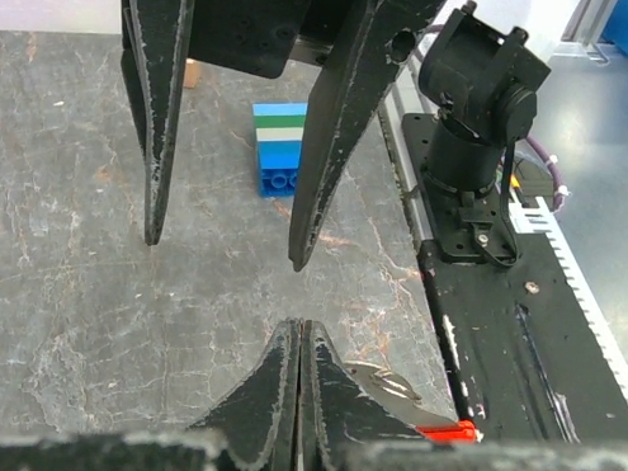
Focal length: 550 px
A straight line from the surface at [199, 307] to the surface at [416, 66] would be 40.2 cm long.
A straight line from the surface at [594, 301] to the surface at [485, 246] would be 9.4 cm long.
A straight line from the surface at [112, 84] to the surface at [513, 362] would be 47.6 cm long.
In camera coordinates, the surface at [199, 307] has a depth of 39.7 cm.
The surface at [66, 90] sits 56.9 cm from the camera.
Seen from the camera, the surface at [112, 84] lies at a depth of 58.4 cm.
